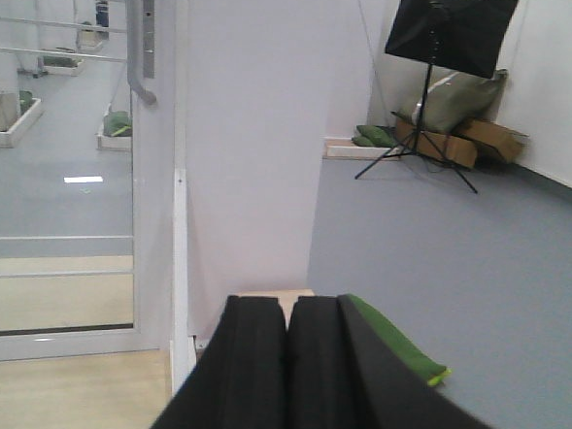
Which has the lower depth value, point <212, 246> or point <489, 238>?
point <212, 246>
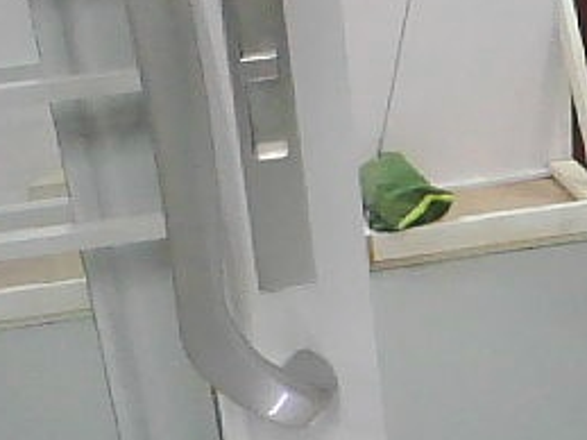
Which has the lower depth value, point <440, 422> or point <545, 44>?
point <440, 422>
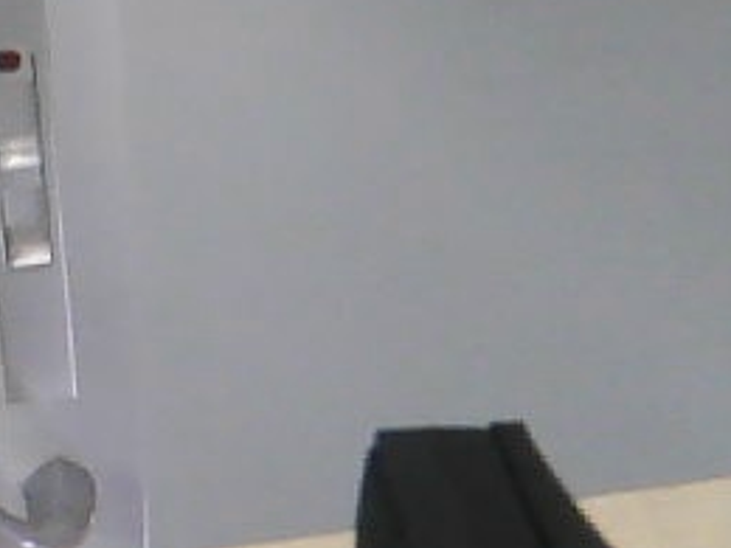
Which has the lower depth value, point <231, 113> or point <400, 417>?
point <400, 417>
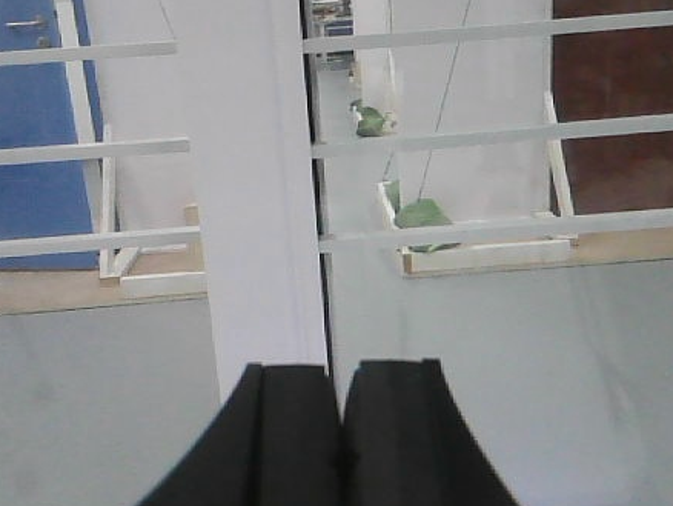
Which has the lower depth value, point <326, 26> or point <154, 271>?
point <326, 26>
